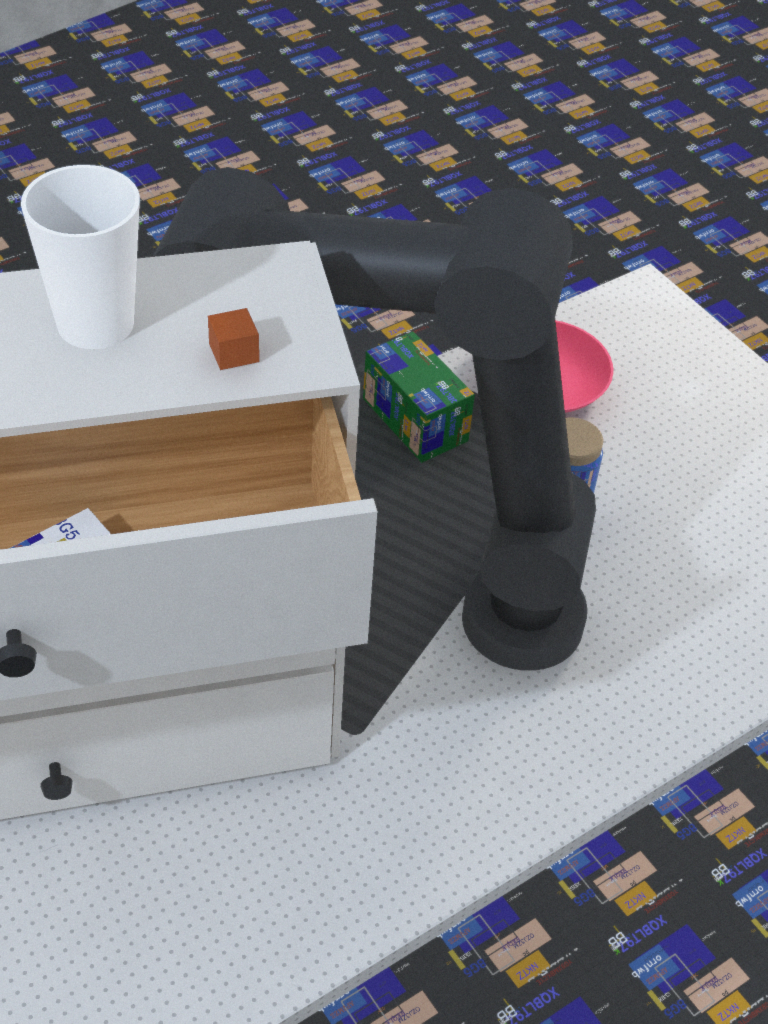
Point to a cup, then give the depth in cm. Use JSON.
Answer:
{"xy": [89, 261], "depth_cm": 101.1}

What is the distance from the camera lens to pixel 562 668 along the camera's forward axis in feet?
5.004

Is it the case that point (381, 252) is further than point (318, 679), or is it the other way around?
point (318, 679)

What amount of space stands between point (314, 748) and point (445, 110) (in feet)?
8.751

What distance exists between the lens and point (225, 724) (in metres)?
1.336

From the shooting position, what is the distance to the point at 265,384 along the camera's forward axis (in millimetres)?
1068

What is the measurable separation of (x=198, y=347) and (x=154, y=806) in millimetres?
505

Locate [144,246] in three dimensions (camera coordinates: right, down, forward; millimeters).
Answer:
(-533, -591, 3352)

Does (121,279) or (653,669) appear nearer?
(121,279)

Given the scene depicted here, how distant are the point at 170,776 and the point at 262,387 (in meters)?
0.469

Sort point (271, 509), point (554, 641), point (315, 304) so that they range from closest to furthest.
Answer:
point (315, 304)
point (271, 509)
point (554, 641)

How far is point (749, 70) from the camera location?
3.954m

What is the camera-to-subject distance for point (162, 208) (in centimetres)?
344.4

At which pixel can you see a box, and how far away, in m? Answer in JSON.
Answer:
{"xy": [418, 396], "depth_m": 1.663}

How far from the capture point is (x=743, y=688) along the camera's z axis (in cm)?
152.1

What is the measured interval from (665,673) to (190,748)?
1.621 feet

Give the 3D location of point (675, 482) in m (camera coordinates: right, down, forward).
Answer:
(0.330, -0.033, 1.704)

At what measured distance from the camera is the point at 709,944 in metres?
2.322

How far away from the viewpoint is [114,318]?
1.065 meters
